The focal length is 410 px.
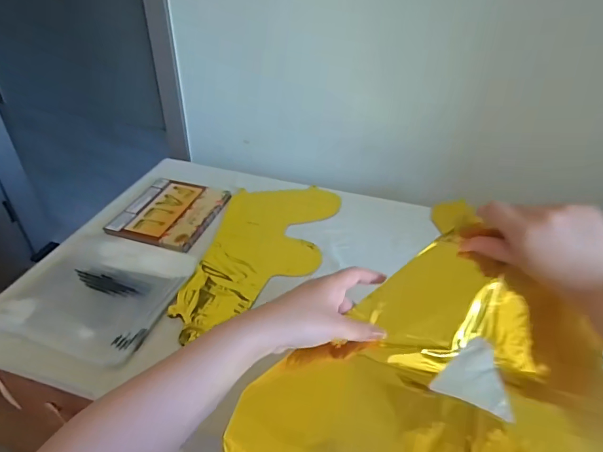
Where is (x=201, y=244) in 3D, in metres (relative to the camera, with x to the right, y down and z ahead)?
(-0.178, 0.033, 0.726)

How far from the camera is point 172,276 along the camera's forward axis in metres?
0.639

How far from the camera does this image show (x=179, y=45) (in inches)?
39.31

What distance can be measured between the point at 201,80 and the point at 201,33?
109 millimetres

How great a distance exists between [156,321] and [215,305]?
0.288ft

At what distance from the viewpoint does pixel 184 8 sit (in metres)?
0.951

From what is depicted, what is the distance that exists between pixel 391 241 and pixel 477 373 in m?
0.296

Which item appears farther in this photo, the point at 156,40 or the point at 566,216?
the point at 156,40

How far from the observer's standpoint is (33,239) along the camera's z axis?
1.775 metres

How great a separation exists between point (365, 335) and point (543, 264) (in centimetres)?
17.6

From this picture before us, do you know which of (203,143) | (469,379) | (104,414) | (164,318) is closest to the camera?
(104,414)

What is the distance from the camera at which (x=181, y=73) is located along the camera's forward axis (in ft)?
3.404

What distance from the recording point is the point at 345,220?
0.808 meters

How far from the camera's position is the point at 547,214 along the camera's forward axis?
37.4 cm

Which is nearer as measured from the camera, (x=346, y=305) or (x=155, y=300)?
(x=346, y=305)

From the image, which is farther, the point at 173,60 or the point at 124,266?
the point at 173,60

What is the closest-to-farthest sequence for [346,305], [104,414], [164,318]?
[104,414] → [346,305] → [164,318]

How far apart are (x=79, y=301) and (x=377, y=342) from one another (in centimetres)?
43.6

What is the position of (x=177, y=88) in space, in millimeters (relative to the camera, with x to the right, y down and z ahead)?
(-317, -351, 1060)

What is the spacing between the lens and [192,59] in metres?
1.020

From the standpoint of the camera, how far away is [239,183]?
892 millimetres

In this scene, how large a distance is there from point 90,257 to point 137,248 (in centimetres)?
7.3

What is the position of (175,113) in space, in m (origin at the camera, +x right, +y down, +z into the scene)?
(-0.341, -0.302, 1.113)
